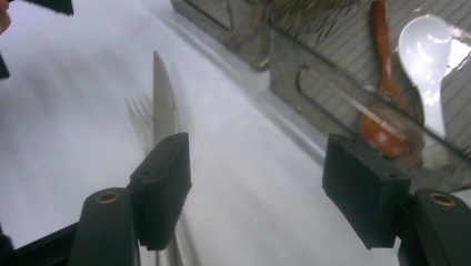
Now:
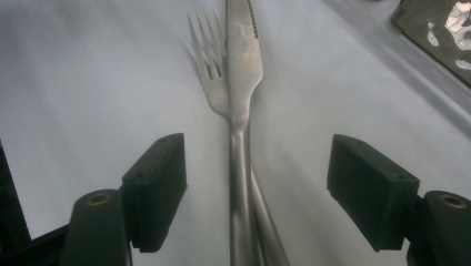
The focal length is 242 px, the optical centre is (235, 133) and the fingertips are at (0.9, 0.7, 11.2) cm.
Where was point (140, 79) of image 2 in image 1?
[95, 143]
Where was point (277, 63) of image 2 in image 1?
[193, 123]
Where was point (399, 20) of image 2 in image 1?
[274, 86]
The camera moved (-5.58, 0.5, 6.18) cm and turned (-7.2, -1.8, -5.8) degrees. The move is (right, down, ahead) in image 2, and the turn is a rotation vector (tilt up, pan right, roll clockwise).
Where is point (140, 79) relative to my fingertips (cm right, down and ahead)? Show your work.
In image 1: (95, 143)
Lens distortion: small
Corrected for the turn = (95, 143) rotated by (7.2, 1.8, 5.8) degrees = (105, 99)
Shift in x = 105 - 140 = -35 px
Pixels from centre = 105 - 235 = -130 px
Depth = (focal length * move right - pixels from centre * move ahead) / shift = (242 * (-5.58) - (-130) * 6.18) / (-35) = (-1350.36 - (-803.4)) / (-35) = -546.96 / (-35) = 15.6 cm
Right of the camera = (x - centre x) * depth / focal length = (140 - 235) * 15.6 / 242 = -6.1 cm
Down from the camera = (y - centre y) * depth / focal length = (79 - 133) * 15.6 / 242 = -3.5 cm
From the fingertips = (right, down, depth) - fingertips = (-6.1, -3.5, 15.6) - (0.9, 0.7, 11.2) = (-7.0, -4.2, 4.4) cm
Between the fingers? no
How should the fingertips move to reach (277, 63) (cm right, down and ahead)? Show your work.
In image 1: (193, 123)
Lens distortion: small
Corrected for the turn = (193, 123) rotated by (7.2, 1.8, 5.8) degrees = (203, 89)
Shift in x = 203 - 277 = -74 px
Pixels from centre = 203 - 235 = -32 px
Depth = (focal length * move right - pixels from centre * move ahead) / shift = (242 * (-5.58) - (-32) * 6.18) / (-74) = (-1350.36 - (-197.76)) / (-74) = -1152.6 / (-74) = 15.6 cm
Right of the camera = (x - centre x) * depth / focal length = (277 - 235) * 15.6 / 242 = 2.7 cm
Down from the camera = (y - centre y) * depth / focal length = (63 - 133) * 15.6 / 242 = -4.5 cm
From the fingertips = (right, down, depth) - fingertips = (2.7, -4.5, 15.6) - (0.9, 0.7, 11.2) = (1.8, -5.2, 4.4) cm
Between the fingers? no
